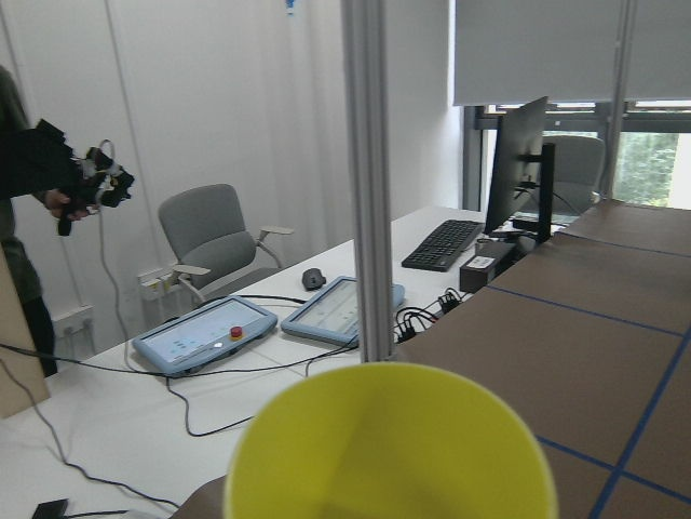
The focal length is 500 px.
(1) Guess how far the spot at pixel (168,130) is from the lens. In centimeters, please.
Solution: It's about 225.6 cm away.
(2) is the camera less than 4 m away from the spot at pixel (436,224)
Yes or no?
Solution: yes
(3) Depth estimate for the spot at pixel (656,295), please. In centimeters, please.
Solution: Around 103.7 cm.
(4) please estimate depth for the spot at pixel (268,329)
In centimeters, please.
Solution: About 119.0 cm from the camera.
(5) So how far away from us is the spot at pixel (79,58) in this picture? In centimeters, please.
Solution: The spot at pixel (79,58) sits about 192.7 cm away.
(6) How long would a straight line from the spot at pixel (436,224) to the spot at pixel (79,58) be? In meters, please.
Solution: I'd say 1.512 m.
